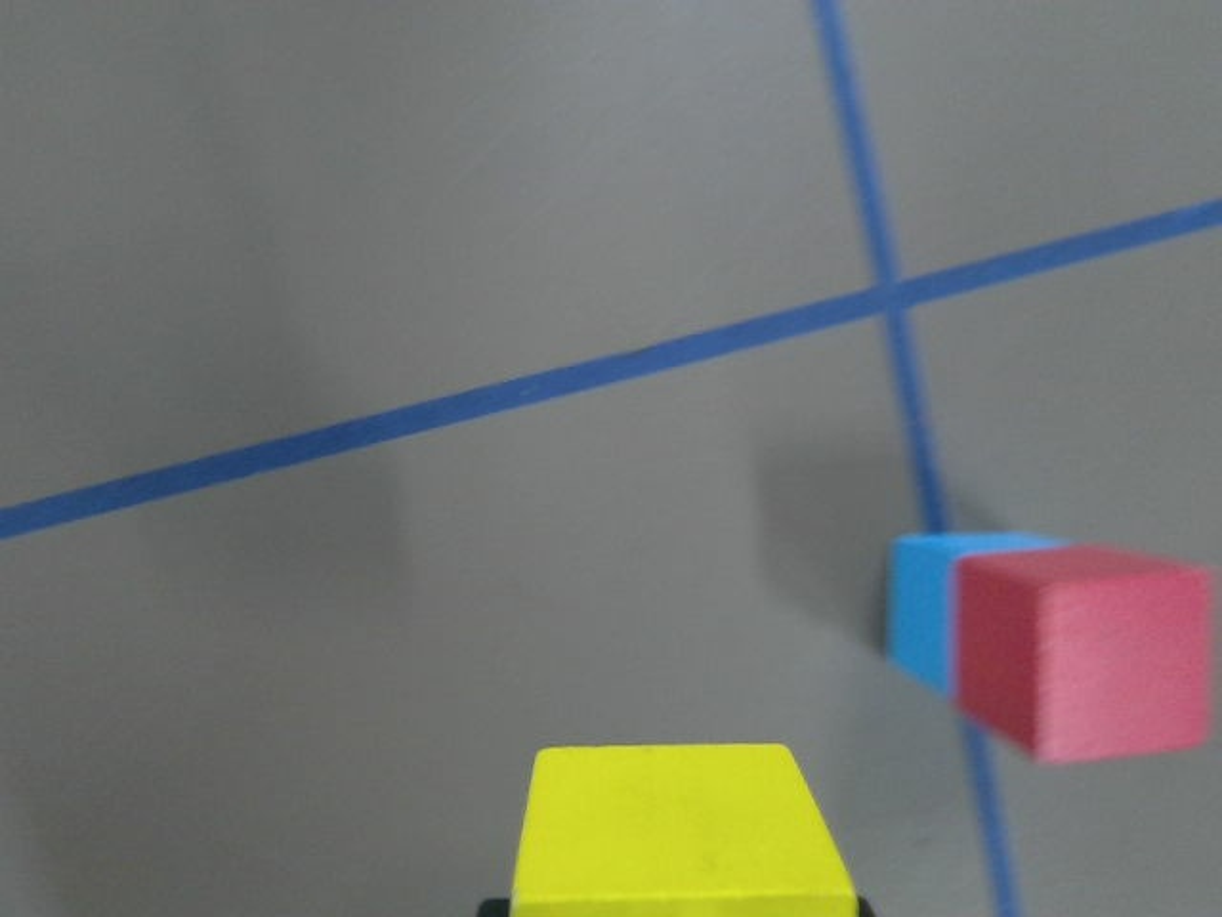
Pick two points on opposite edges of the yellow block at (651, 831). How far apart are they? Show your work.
Actual size ≈ 4.9 cm
Edge pixels: (524, 831), (827, 831)
Apparent size = 827 - 524 = 303 px
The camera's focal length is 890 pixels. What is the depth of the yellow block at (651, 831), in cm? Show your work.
Distance = focal length * actual size / apparent size = 890 * 4.9 / 303 = 14.4 cm
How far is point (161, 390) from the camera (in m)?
0.302
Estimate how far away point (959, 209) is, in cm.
33.1
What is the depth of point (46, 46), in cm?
29.2
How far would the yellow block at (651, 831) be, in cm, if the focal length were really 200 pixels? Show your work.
Distance = focal length * actual size / apparent size = 200 * 4.9 / 303 = 3.2 cm
